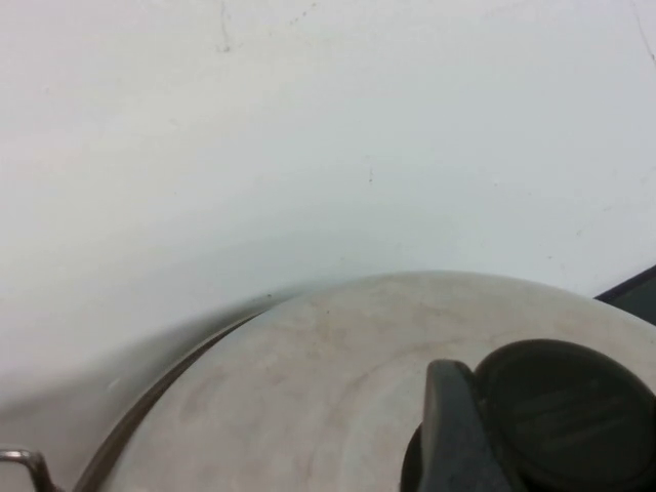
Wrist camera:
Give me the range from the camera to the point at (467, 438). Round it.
approx. 8 cm

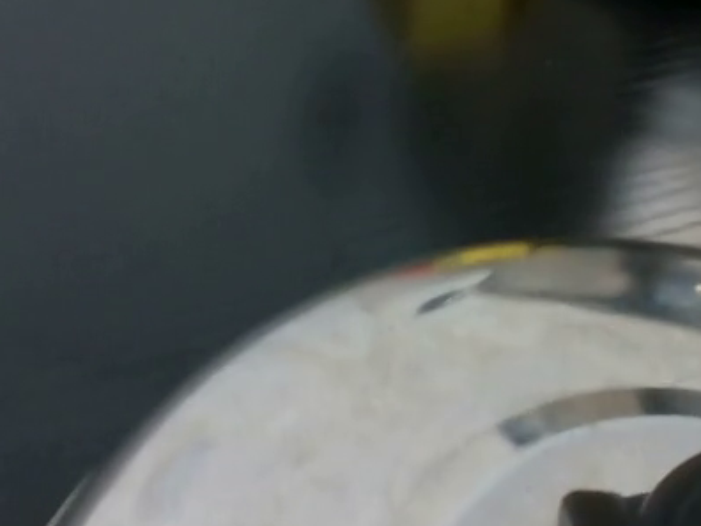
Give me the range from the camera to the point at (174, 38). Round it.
approx. 31 cm

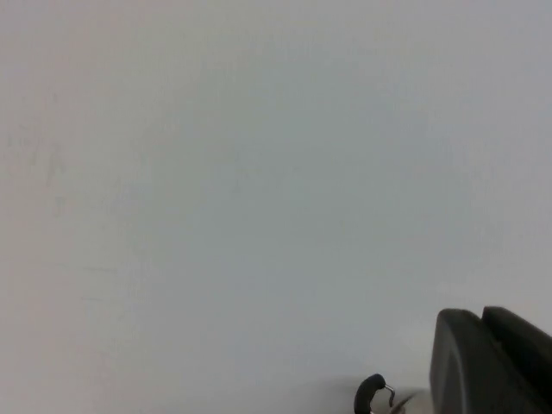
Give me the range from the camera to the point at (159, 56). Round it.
approx. 57 cm

